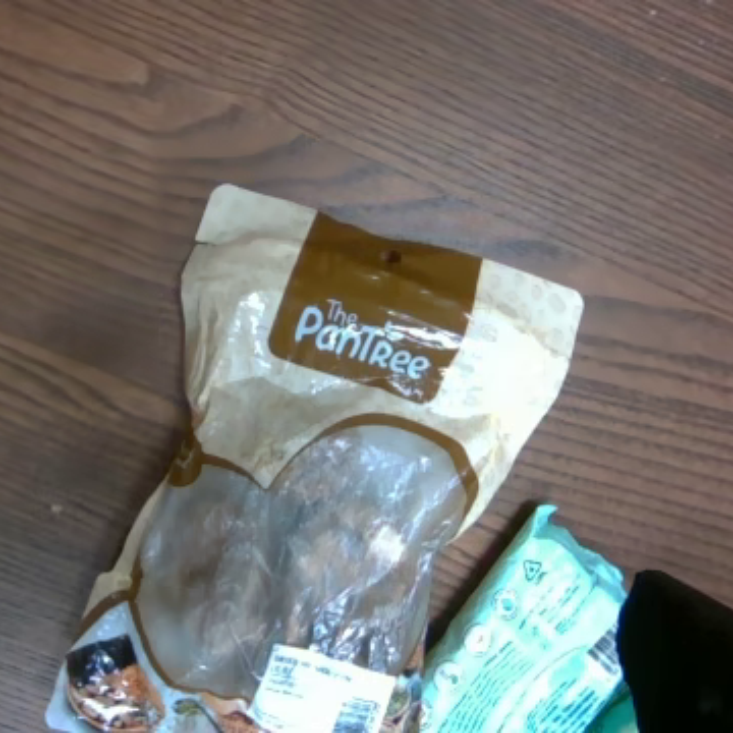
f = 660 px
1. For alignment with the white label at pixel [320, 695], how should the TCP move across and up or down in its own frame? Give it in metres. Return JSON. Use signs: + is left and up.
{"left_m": -0.012, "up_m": -0.148}
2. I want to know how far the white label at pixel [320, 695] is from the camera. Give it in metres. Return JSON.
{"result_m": 0.249}
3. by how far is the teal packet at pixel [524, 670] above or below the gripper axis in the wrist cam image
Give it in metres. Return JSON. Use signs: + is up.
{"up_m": -0.158}
